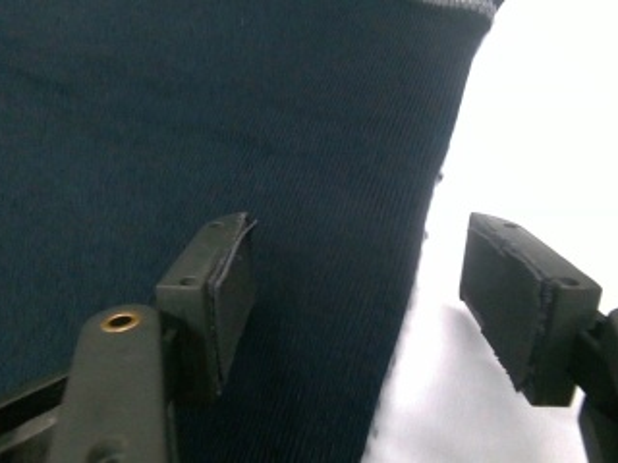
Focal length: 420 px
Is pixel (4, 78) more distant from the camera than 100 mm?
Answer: yes
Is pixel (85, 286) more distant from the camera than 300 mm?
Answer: no
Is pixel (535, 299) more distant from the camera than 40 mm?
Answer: yes
